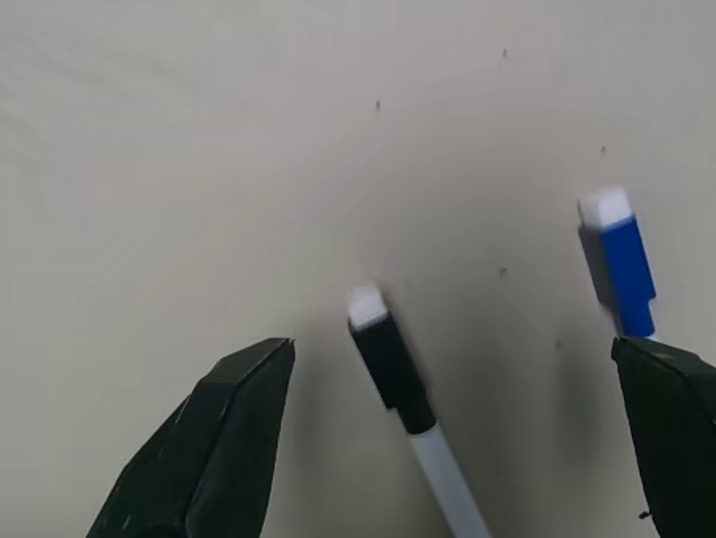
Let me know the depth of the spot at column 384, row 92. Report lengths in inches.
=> 6.1in
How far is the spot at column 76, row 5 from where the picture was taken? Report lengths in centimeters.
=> 14.5cm
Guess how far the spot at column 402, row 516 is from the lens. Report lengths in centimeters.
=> 17.3cm
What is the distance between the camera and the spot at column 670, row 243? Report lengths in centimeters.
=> 16.9cm
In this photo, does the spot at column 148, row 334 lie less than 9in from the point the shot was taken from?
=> yep
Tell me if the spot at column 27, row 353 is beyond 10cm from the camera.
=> yep
